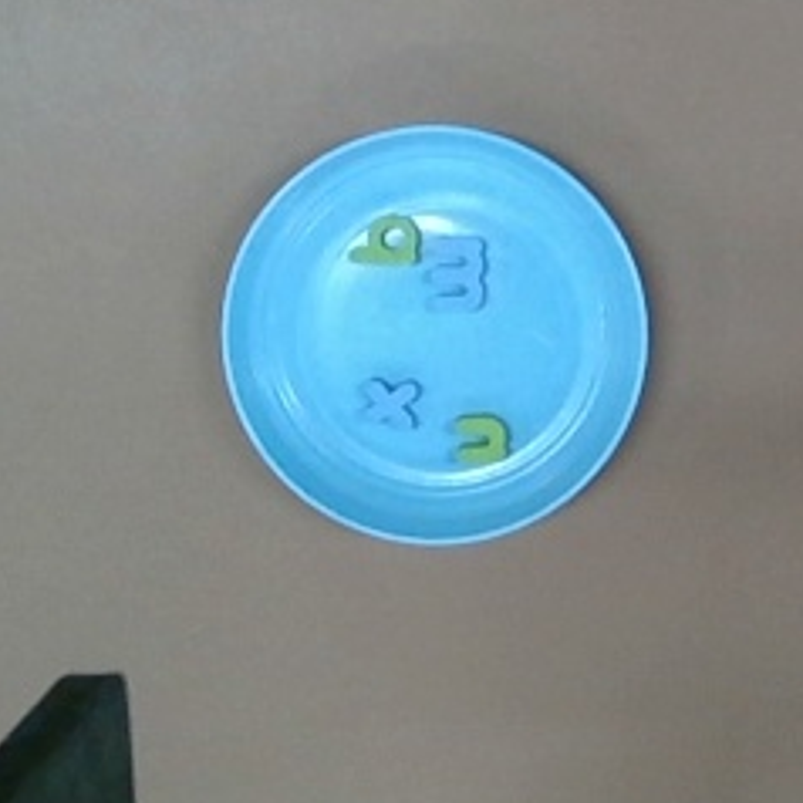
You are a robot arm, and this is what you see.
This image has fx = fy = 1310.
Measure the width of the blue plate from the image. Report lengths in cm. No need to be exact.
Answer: 20
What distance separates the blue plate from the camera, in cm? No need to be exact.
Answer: 63
